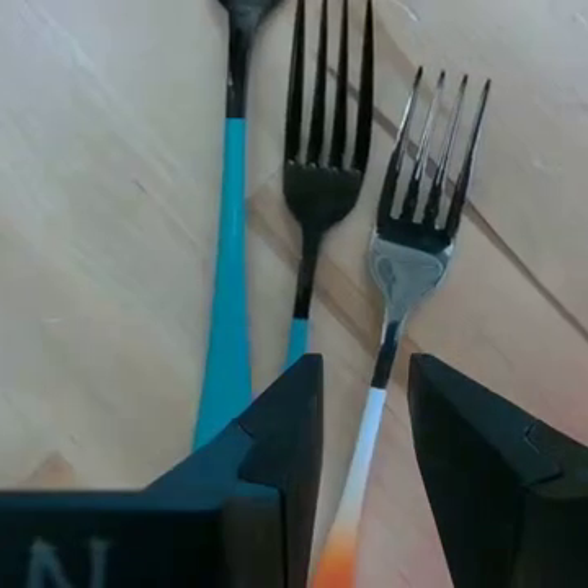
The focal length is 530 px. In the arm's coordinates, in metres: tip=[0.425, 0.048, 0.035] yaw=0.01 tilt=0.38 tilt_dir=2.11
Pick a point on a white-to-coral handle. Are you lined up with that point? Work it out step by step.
White-to-coral handle: at (363, 445)
Going straight down, the gripper lands at: (395, 356)
Gap right in the picture ≈ -0.008 m
Gap up in the picture ≈ -0.025 m
Picture right, in the arm's axes = (cos(yaw), sin(yaw)) = (cos(0.01), sin(0.01)) = (1.000, 0.010)
Picture up, in the arm's axes = (-sin(yaw), cos(yaw)) = (-0.010, 1.000)
Move = gap right × picture right + gap up × picture up = -0.008 × (1.000, 0.010) + (-0.025) × (-0.010, 1.000) = (-0.008, -0.025) m
Goal = tip + move = (0.425, 0.048) + (-0.008, -0.025) = (0.417, 0.023) m
Distance to move = √((-0.008)² + (-0.025)²) = 0.026 m
Lined up (within 0.02 m)? 0.026 ≥ 0.02, so no
